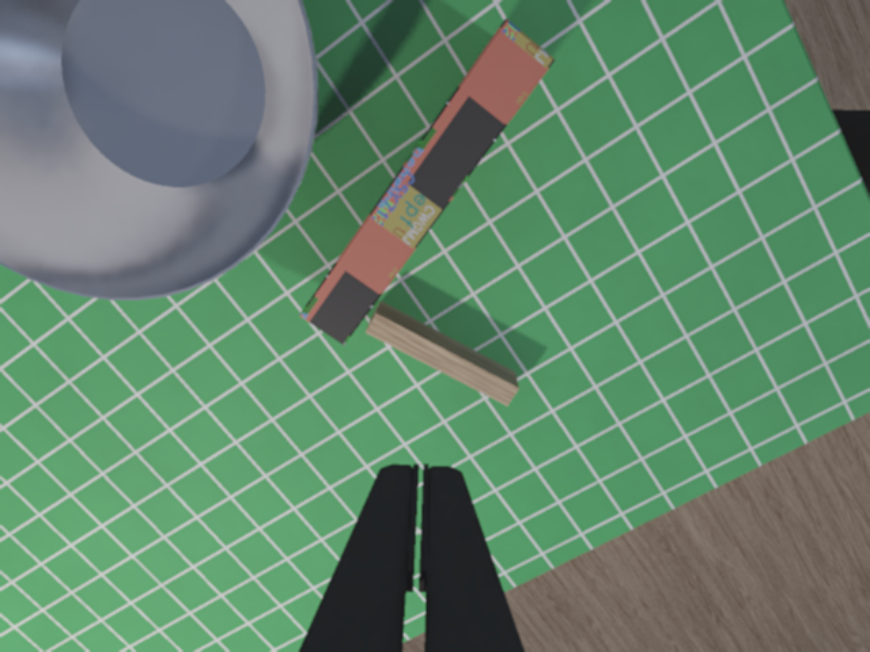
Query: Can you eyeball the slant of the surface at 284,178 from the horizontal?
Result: 61°
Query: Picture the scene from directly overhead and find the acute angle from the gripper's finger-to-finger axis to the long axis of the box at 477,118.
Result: 56°
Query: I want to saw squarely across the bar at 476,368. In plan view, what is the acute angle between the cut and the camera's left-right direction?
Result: 66°
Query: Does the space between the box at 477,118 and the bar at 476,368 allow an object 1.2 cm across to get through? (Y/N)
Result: N
